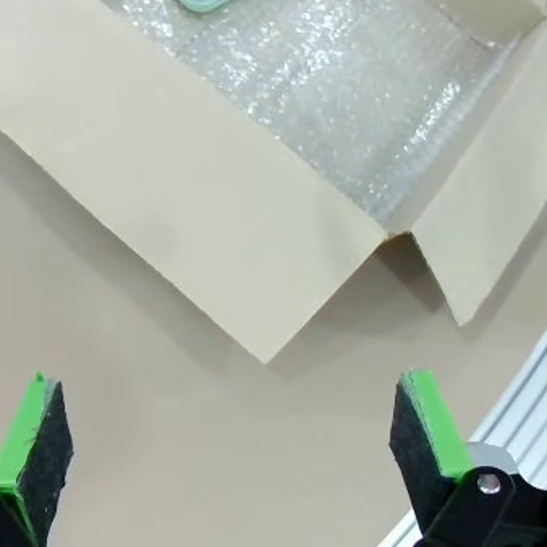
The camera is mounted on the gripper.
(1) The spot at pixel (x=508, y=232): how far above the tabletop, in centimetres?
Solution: Around 5 cm
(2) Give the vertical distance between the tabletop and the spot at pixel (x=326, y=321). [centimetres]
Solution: Around 0 cm
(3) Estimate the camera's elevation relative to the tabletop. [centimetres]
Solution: Around 46 cm
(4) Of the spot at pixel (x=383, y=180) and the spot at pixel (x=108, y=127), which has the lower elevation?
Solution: The spot at pixel (x=383, y=180)
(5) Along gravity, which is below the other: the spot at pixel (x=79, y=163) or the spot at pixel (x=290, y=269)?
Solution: The spot at pixel (x=79, y=163)
